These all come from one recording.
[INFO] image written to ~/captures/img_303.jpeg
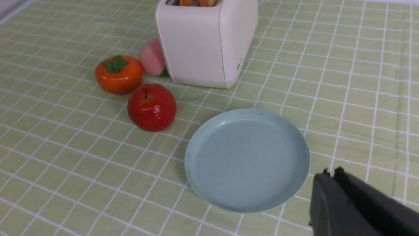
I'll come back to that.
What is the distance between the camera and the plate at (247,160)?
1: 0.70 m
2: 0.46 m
2

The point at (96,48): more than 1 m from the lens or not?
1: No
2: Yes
1

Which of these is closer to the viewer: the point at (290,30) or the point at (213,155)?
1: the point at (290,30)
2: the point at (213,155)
2

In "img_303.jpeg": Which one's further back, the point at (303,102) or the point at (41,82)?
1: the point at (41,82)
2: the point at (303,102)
1

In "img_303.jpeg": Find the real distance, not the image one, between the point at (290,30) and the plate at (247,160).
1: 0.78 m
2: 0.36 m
2

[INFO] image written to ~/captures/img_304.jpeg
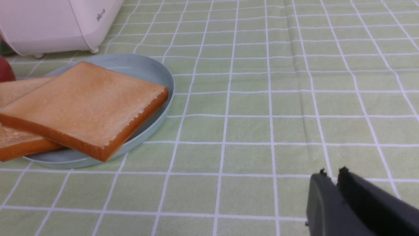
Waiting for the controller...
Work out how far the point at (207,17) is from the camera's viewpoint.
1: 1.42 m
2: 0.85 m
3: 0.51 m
3

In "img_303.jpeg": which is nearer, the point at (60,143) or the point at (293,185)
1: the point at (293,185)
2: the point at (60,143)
1

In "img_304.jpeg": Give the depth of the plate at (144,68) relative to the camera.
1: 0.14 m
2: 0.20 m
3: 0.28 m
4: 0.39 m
4

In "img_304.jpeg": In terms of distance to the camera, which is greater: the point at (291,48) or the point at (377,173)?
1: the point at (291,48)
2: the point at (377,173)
1

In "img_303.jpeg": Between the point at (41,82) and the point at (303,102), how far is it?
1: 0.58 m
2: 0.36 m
1

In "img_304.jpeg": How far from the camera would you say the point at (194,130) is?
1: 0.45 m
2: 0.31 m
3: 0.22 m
2

